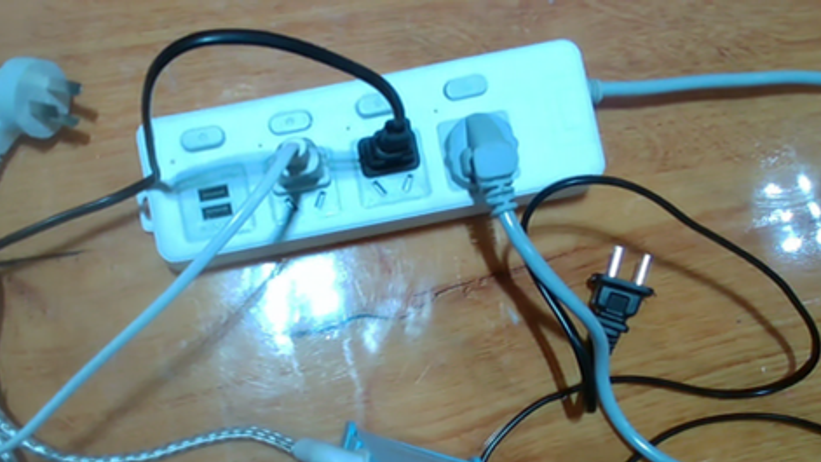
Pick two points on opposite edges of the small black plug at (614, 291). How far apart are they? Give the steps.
True size ≈ 2.6 cm
Endpoints: (592, 277), (638, 308)
Size in pixels = √((638 - 592)² + (308 - 277)²) = 55 px
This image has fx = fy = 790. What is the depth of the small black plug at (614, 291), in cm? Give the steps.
Depth = focal length · true size / size in pixels = 790 · 2.6 / 55 = 37.3 cm
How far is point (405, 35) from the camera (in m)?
0.407
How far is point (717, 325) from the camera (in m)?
0.393
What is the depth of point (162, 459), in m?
0.388
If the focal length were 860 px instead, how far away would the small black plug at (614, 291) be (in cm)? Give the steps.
Depth = focal length · true size / size in pixels = 860 · 2.6 / 55 = 40.7 cm
